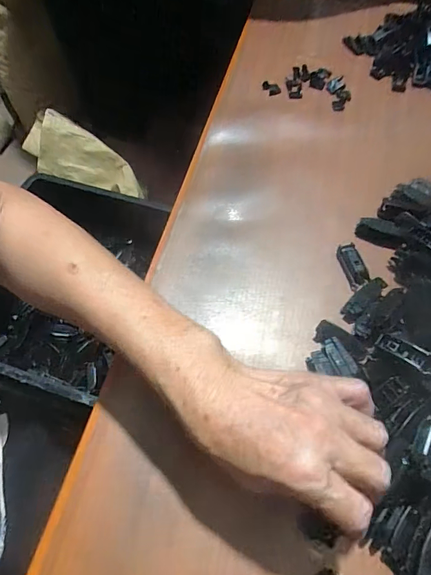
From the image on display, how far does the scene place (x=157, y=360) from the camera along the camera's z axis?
24.0cm

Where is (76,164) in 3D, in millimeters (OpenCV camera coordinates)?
(-378, -334, 1054)

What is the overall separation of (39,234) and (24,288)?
44 millimetres

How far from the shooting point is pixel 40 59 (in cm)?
108.6

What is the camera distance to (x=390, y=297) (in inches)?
14.29

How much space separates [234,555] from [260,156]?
0.41 m

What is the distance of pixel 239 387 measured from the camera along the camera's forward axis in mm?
235

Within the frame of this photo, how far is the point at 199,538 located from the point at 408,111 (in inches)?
22.91

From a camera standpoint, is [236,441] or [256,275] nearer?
[236,441]

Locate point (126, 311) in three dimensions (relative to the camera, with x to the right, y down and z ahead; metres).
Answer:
(-0.059, 0.016, 0.256)

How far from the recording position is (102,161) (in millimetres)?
1064

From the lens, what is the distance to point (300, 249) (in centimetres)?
42.3

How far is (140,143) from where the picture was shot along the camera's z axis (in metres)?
1.38

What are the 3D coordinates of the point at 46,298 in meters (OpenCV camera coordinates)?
(-0.123, 0.008, 0.282)

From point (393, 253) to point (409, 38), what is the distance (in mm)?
429

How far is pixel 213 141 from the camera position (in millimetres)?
502

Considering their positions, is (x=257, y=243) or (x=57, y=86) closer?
(x=257, y=243)

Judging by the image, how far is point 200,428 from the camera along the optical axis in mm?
227

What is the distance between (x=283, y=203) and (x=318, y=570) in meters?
0.34

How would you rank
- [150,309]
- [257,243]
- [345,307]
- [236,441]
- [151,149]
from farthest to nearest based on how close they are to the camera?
[151,149], [257,243], [345,307], [150,309], [236,441]

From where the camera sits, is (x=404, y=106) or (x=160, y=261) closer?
(x=160, y=261)

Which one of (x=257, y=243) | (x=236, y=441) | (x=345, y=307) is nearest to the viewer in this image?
(x=236, y=441)

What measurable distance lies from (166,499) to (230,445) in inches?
4.43
